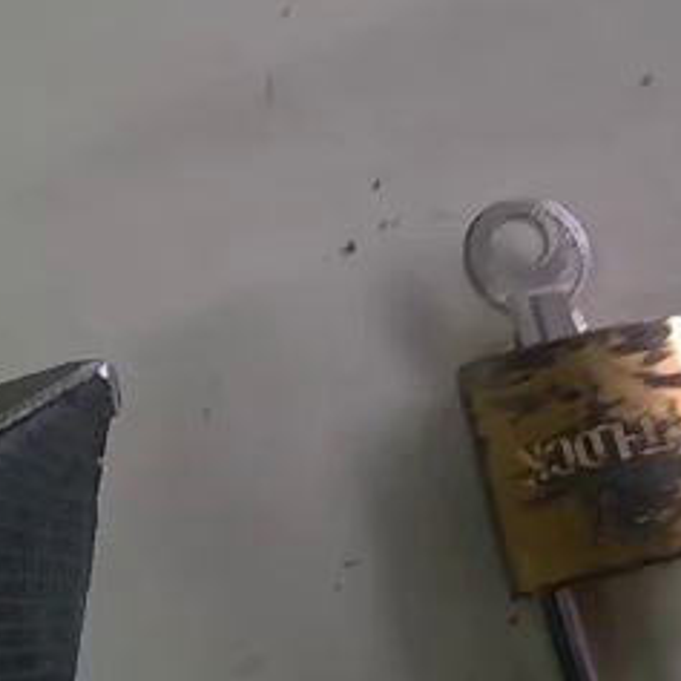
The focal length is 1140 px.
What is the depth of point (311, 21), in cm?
13.9
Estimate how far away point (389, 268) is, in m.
0.13
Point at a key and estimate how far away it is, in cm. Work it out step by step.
Location: (521, 254)
Edge pixels: (473, 284), (590, 255)
Span in the image = √((590 - 473)² + (284 - 255)²) = 121 px
True span ≈ 1.3 cm
Depth = focal length · true span / span in the image = 1140 · 1.3 / 121 = 12.2 cm
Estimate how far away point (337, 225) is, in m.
0.13
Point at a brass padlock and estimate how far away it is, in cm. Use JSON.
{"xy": [599, 449], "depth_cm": 10.8}
